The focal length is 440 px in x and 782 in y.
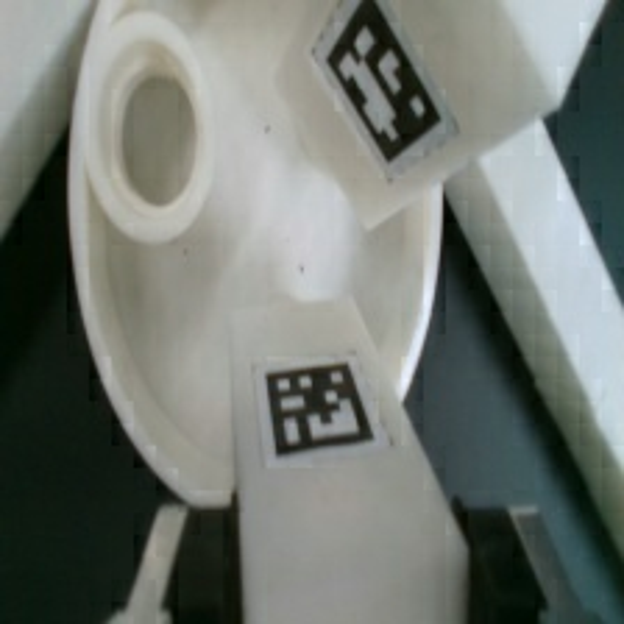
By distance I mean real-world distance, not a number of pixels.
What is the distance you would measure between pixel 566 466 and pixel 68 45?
19.2 centimetres

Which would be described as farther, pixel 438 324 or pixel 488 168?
pixel 438 324

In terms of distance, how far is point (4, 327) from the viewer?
13.5 centimetres

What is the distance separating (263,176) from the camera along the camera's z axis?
13.9cm

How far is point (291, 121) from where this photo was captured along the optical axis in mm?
140

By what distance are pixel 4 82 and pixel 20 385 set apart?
5.8 centimetres

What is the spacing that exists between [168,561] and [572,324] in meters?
0.132

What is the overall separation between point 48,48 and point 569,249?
153mm

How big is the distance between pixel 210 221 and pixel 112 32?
4.0cm

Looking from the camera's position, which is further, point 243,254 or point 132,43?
point 243,254

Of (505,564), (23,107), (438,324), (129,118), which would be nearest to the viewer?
(505,564)

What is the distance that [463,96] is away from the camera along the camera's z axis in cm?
8.1

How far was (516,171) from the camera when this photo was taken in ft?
0.448

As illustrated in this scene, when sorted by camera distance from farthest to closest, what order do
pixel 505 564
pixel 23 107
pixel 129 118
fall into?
pixel 129 118, pixel 23 107, pixel 505 564

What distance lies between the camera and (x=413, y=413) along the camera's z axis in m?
0.166

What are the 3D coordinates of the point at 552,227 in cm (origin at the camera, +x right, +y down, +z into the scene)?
(7.5, -1.4, 14.1)

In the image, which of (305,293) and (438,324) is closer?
(305,293)

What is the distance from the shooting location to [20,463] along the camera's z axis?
0.455ft

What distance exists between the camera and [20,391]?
0.137m

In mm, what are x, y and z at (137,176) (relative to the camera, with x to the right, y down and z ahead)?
(-54, -22, 133)

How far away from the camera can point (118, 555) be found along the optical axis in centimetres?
14.7

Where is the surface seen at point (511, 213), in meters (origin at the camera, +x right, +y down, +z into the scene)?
(0.061, -0.017, 0.138)
